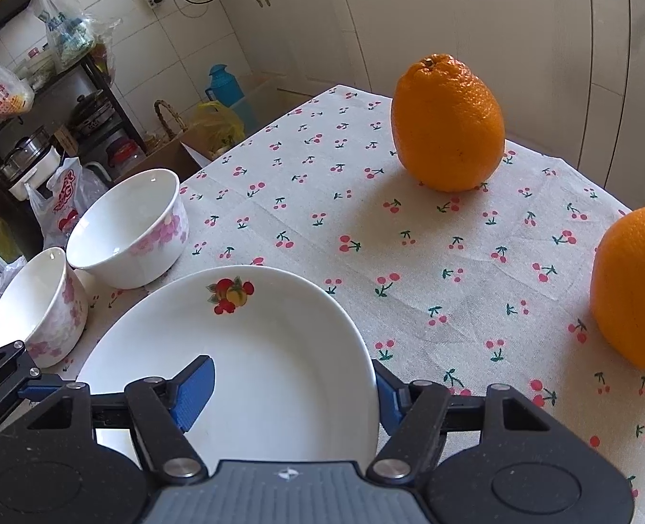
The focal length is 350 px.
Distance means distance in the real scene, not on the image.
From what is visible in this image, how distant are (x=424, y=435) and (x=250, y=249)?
0.209 meters

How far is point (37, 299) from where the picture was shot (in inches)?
10.01

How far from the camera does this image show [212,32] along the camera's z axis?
144.4cm

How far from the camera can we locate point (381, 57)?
101.2 centimetres

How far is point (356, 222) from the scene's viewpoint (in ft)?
0.812

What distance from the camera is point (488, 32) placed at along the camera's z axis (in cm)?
66.4

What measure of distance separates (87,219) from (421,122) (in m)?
0.278

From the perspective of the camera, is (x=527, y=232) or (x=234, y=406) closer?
(x=234, y=406)

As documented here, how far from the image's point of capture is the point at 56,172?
2.791ft

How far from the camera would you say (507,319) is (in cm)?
17.5

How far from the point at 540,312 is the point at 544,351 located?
0.077ft

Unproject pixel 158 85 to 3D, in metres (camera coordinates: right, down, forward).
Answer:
(-0.762, -0.870, 1.431)

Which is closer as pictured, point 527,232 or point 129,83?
point 527,232

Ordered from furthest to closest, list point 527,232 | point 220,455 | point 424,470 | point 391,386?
point 527,232
point 220,455
point 391,386
point 424,470

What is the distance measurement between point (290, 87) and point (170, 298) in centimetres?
162.7

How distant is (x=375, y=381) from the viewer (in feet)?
0.389

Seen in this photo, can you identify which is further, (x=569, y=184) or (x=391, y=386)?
(x=569, y=184)

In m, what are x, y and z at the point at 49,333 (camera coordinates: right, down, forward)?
(-0.199, 0.050, 0.200)

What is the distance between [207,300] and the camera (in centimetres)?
18.0

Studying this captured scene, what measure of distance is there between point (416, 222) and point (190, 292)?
15.0 centimetres

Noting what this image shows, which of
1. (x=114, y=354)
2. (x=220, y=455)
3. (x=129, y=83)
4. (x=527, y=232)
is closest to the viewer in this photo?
(x=220, y=455)

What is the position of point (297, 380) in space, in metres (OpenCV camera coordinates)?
(-0.010, 0.052, 0.149)

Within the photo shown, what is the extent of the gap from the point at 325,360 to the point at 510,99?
2.999 feet
